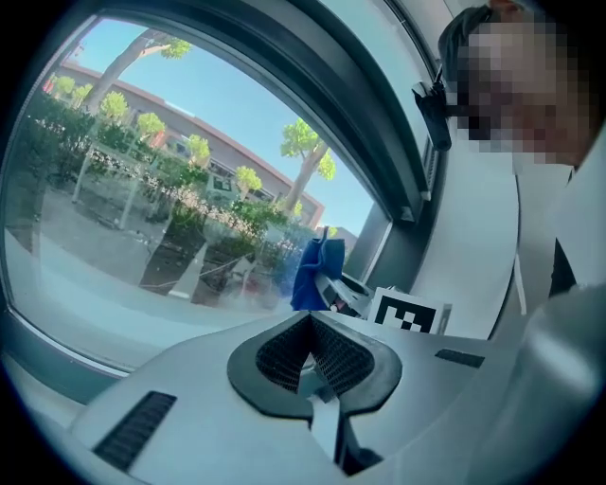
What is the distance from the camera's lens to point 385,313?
115mm

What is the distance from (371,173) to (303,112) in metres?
0.185

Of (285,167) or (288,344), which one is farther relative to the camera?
(285,167)

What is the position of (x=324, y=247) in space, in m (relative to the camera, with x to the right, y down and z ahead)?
(0.029, 0.009, 0.228)

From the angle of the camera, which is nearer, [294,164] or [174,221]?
[174,221]

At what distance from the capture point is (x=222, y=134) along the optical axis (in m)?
0.167

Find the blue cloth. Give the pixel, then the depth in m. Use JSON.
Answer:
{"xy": [312, 270], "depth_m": 0.230}

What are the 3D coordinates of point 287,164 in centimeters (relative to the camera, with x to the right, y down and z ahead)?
(-3.4, -13.9, 23.7)

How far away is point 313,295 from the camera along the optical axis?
8.90 inches

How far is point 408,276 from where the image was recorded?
35.9 cm

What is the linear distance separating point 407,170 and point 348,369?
359mm

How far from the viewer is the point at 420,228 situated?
366 millimetres

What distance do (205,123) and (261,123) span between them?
86 millimetres

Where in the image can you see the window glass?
(142, 207)

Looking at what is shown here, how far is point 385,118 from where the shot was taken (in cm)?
17.8

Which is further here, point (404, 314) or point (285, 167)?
point (285, 167)

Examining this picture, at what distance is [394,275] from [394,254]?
0.064 metres

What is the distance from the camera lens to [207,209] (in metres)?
0.203

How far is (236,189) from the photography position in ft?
0.701
